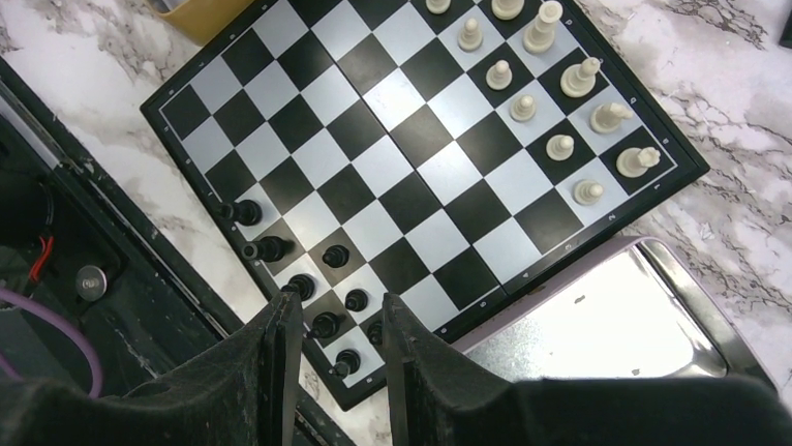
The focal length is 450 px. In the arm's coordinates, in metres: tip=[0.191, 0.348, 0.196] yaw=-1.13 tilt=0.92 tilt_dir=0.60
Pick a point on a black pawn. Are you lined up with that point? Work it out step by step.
Black pawn: pixel (336, 254)
Spot straight below the gripper: (397, 279)
Gap right in the image ≈ -0.042 m
Gap up in the image ≈ 0.019 m
Image right, in the arm's axes = (cos(yaw), sin(yaw)) = (cos(-1.13), sin(-1.13)) = (0.427, -0.904)
Image up, in the arm's axes = (-sin(yaw), cos(yaw)) = (0.904, 0.427)
Move = gap right * image right + gap up * image up = -0.042 * (0.427, -0.904) + 0.019 * (0.904, 0.427) = (-0.001, 0.046) m
Target = tip + move = (0.191, 0.348) + (-0.001, 0.046) = (0.190, 0.394) m
Length of the move = sqrt((-0.001)^2 + 0.046^2) = 0.046 m
Lined up (within 0.02 m)? 0.046 >= 0.02, so no
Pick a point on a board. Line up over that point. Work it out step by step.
Board: pixel (330, 118)
Spot straight below the gripper: (397, 279)
Gap right in the image ≈ -0.045 m
Gap up in the image ≈ 0.113 m
Image right, in the arm's axes = (cos(yaw), sin(yaw)) = (cos(-1.13), sin(-1.13)) = (0.427, -0.904)
Image up, in the arm's axes = (-sin(yaw), cos(yaw)) = (0.904, 0.427)
Move = gap right * image right + gap up * image up = -0.045 * (0.427, -0.904) + 0.113 * (0.904, 0.427) = (0.083, 0.089) m
Target = tip + move = (0.191, 0.348) + (0.083, 0.089) = (0.274, 0.437) m
Length of the move = sqrt(0.083^2 + 0.089^2) = 0.122 m
Lined up before the move (within 0.02 m)? 0.122 >= 0.02, so no
